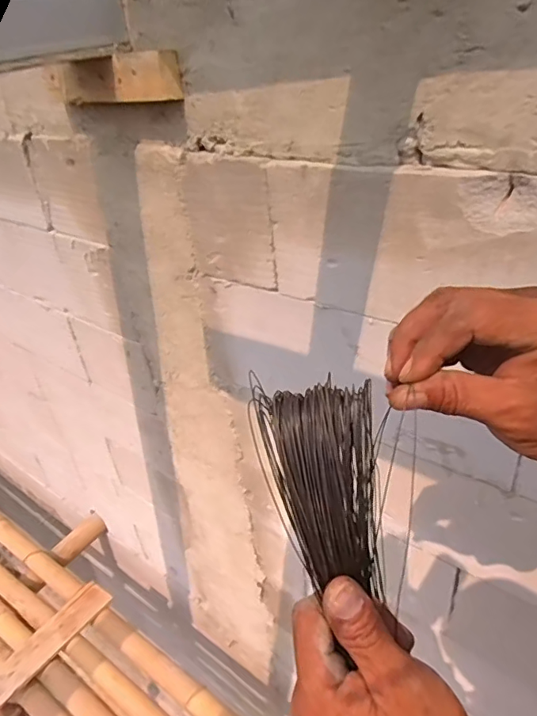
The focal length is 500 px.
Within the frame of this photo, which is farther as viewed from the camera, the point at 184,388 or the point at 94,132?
the point at 184,388

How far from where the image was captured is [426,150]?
1.623 ft

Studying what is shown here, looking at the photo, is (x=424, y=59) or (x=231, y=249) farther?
(x=231, y=249)

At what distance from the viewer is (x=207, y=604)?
1552mm

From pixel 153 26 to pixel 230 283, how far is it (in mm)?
337

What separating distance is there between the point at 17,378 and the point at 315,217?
1.314m

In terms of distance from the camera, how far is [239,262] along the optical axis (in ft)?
2.341

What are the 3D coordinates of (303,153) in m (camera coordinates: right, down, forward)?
(0.040, -0.234, 0.577)

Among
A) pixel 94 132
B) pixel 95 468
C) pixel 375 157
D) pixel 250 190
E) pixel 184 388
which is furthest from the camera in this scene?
pixel 95 468

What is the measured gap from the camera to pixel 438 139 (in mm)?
482

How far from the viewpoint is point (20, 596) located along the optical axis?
4.853ft

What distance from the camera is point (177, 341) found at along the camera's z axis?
91.0 cm

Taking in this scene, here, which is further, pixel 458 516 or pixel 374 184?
pixel 458 516

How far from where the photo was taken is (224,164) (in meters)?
0.641

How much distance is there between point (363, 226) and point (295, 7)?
228 mm

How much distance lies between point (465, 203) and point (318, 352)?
0.289m

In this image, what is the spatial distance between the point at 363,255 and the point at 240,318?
25.0cm

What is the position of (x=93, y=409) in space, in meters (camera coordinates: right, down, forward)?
(-0.456, 0.134, 1.319)

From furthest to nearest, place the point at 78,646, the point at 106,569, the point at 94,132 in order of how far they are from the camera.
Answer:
the point at 106,569 > the point at 78,646 > the point at 94,132

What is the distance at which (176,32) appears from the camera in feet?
2.014

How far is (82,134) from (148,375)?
46.1 cm

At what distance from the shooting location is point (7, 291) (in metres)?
1.283

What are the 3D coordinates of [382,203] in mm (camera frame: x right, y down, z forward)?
(121, -164, 536)
